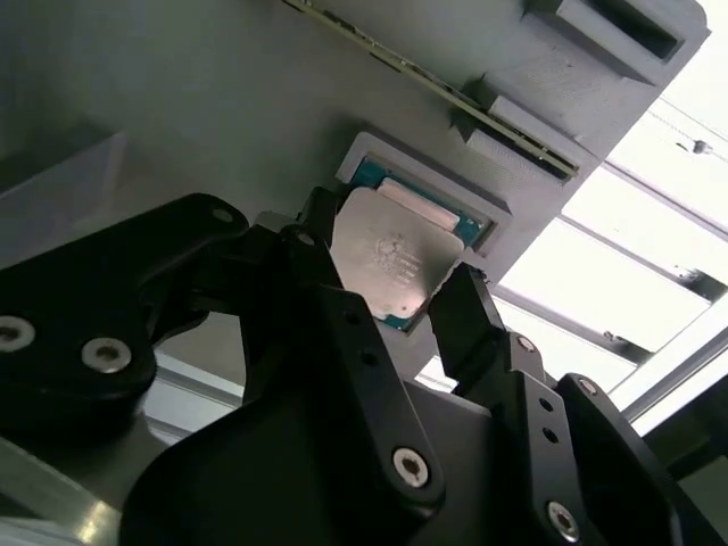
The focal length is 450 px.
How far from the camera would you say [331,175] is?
0.154 m

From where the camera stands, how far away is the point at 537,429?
0.271ft

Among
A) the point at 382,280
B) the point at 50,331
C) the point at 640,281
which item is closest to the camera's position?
the point at 50,331

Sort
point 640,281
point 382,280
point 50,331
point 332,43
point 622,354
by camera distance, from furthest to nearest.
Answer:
point 622,354 → point 640,281 → point 382,280 → point 332,43 → point 50,331

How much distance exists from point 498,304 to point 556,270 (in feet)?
0.086

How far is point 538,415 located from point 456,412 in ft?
0.053

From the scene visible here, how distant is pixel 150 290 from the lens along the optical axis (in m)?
0.079

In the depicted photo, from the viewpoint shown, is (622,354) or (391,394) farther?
(622,354)

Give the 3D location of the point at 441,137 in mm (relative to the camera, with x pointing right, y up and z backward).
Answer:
(26, 43, -145)

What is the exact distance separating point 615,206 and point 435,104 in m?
0.078

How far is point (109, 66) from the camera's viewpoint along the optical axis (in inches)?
5.45

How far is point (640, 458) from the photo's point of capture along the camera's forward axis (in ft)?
0.295

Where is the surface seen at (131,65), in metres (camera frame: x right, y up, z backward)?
(-0.071, 0.064, -0.138)

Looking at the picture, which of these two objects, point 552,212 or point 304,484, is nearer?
point 304,484

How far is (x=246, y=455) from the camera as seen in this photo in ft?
0.202

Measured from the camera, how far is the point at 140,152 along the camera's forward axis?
0.152 meters

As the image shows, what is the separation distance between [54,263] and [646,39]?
0.448 feet

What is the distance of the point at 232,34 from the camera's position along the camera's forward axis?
0.435ft

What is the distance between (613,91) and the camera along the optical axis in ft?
0.441

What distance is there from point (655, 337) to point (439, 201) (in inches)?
4.81

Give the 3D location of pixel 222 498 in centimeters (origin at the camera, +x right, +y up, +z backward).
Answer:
(-1.7, -2.8, -5.5)

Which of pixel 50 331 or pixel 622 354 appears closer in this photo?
pixel 50 331

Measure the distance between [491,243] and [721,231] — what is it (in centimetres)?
9.3
